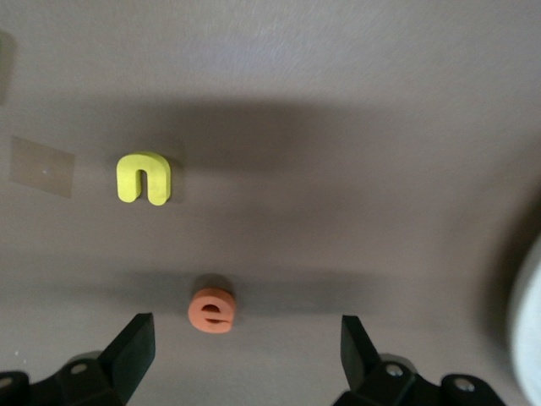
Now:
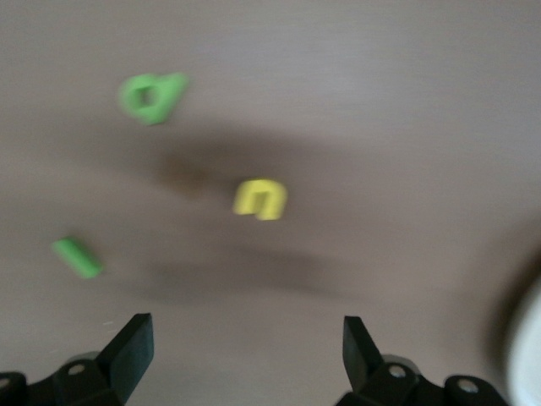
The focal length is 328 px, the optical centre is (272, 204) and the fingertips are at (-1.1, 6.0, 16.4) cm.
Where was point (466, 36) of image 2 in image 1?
out of view
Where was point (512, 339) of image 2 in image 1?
[514, 318]
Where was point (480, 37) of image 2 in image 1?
out of view
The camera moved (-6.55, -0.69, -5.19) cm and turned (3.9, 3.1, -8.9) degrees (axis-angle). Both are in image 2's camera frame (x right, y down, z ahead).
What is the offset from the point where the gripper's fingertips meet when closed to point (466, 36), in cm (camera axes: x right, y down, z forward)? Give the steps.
Match in image 1: out of view, so can't triangulate
Depth ≈ 18.6 cm
Right of the camera = (x - centre x) × depth / focal length = (466 - 272) × 18.6 / 328 = 11.0 cm
Down from the camera = (y - centre y) × depth / focal length = (36 - 204) × 18.6 / 328 = -9.5 cm
Offset = (right, down, depth) - fingertips = (11.0, -9.5, 18.6) - (-1.1, 6.0, 16.4) = (12.1, -15.5, 2.2) cm
Would the fingertips close on that exact spot? no
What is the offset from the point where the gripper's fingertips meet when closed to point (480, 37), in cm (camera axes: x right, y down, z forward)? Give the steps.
Match in image 1: out of view, so can't triangulate
Depth ≈ 18.6 cm
Right of the camera ≈ 11.9 cm
Down from the camera ≈ -9.6 cm
Offset = (right, down, depth) - fingertips = (11.9, -9.6, 18.6) - (-1.1, 6.0, 16.4) = (13.0, -15.6, 2.2) cm
Would the fingertips close on that exact spot? no
